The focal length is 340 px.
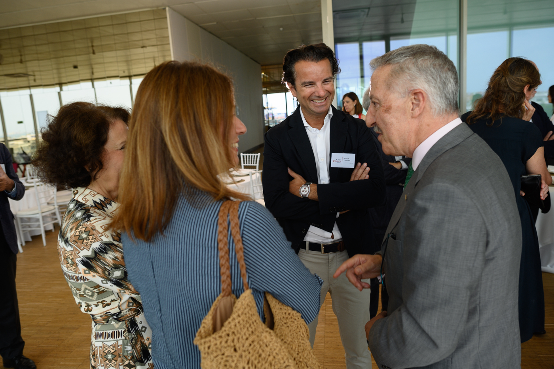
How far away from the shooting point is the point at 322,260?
5.92ft

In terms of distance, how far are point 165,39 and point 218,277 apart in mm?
8854

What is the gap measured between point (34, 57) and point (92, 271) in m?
10.5

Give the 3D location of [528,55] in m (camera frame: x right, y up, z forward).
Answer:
(3.77, 1.93, 5.16)

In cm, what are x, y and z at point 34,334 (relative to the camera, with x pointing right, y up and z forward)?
(-219, -136, 311)

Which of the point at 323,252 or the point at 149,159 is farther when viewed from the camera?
the point at 323,252

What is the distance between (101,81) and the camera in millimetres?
9000

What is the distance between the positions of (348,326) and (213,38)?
36.2 ft

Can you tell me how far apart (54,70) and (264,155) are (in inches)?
378

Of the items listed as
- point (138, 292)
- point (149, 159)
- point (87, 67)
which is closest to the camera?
point (149, 159)

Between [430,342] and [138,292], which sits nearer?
[430,342]

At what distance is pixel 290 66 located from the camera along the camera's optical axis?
190cm

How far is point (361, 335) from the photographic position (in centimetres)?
186

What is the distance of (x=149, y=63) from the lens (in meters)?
8.91

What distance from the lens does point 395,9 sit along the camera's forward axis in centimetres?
543

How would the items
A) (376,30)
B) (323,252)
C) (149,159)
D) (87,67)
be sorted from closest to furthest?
(149,159) → (323,252) → (376,30) → (87,67)

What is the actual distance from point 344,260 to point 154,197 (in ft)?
4.11

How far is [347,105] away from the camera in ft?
17.4

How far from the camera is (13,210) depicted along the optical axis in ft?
18.7

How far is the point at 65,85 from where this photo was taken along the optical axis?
9.08 metres

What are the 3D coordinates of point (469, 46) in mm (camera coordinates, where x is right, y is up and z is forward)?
(3015, 2165, 5375)

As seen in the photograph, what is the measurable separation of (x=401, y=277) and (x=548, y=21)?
20.2 ft

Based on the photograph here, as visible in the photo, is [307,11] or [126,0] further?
[307,11]
